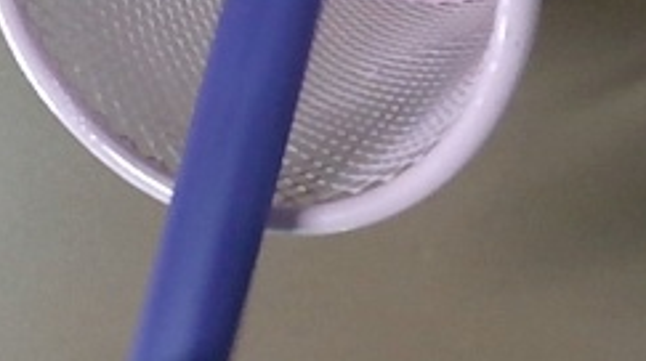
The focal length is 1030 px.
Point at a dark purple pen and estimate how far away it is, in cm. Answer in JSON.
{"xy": [229, 195], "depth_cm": 14.1}
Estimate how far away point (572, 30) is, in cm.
22.7
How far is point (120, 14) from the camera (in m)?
0.185
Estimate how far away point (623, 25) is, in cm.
22.1
